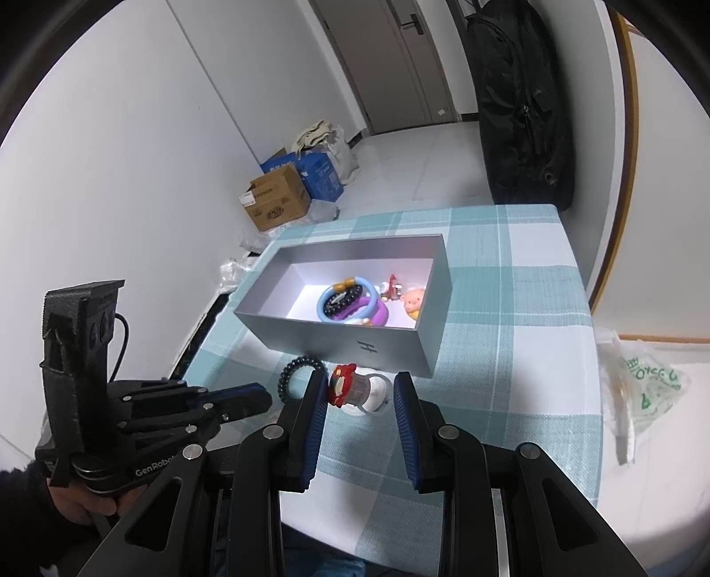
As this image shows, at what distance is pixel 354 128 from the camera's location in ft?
7.04

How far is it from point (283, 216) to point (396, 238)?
1.08m

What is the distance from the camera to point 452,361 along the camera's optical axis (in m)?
0.20

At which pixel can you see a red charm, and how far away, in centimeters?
(341, 384), 10.9 centimeters

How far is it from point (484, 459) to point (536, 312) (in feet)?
0.60

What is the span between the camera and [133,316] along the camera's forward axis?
0.77m

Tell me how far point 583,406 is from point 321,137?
5.134ft

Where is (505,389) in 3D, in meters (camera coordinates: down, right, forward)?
(0.059, 0.103, 0.172)

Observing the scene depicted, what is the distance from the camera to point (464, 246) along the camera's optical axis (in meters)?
0.28

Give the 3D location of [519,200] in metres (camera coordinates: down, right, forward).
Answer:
(-0.194, 0.286, 0.411)

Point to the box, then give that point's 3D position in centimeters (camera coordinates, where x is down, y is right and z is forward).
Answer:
(355, 306), at (-0.2, -0.7, 26.8)

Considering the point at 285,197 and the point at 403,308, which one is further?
the point at 285,197

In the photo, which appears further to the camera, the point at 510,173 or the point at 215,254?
the point at 215,254

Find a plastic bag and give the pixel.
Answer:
(639, 391)

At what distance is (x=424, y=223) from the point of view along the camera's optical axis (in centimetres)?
34.0

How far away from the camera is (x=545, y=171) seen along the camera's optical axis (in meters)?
0.33

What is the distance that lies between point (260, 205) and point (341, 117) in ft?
4.75

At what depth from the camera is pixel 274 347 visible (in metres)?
0.27

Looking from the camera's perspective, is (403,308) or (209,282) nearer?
(403,308)

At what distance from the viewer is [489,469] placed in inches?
2.44
